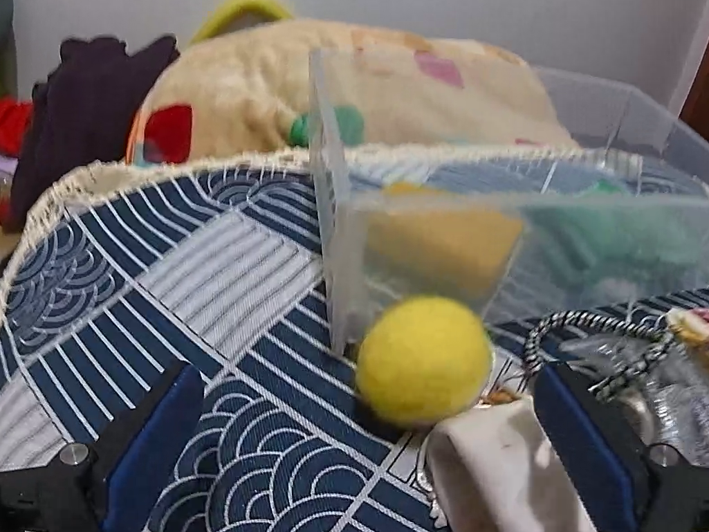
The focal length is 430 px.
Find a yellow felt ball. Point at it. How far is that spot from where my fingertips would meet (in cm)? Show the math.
Where the fingertips would meet: at (367, 358), depth ≈ 13.1 cm
Yellow felt ball: at (424, 362), depth ≈ 12.8 cm
Ahead = object depth − fingertip depth = 12.8 − 13.1 = -0.3 cm
Right of the fingertips ≈ 1.7 cm
Down from the fingertips ≈ 0.1 cm
Total distance = √(ahead² + right² + down²) = √((-0.3)² + 1.7² + 0.1²) = 1.7 cm
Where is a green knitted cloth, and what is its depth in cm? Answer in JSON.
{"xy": [611, 230], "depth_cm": 15.2}
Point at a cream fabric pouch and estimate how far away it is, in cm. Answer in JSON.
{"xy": [521, 500], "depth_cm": 9.4}
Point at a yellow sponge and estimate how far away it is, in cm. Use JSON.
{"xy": [445, 237], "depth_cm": 13.7}
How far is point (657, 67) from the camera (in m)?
1.658
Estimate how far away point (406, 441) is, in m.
0.145
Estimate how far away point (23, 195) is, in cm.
45.1
